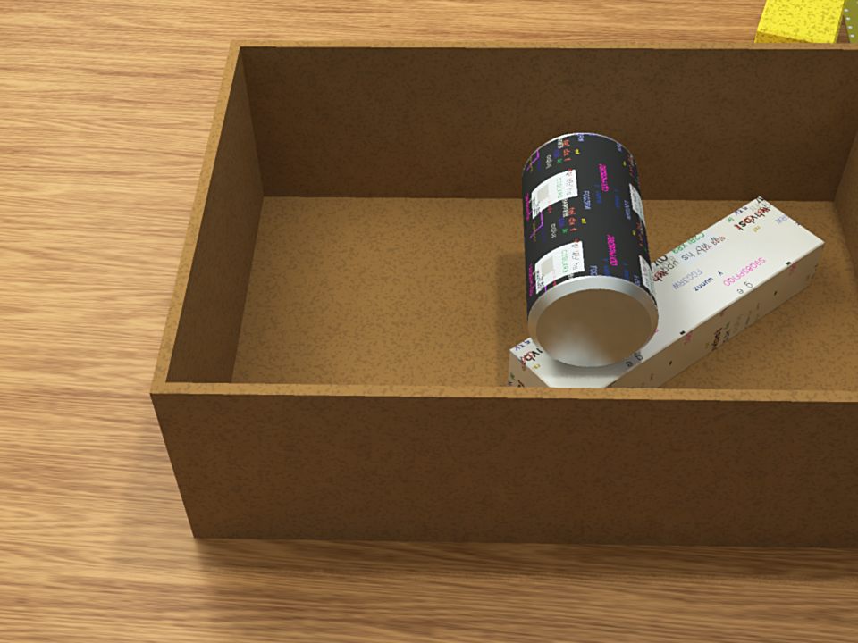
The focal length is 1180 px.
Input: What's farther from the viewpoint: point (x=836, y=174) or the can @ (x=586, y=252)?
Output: point (x=836, y=174)
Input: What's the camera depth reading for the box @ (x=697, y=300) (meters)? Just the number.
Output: 0.654
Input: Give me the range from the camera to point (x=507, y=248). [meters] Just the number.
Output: 0.735
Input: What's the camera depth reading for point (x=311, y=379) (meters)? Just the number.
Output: 0.668
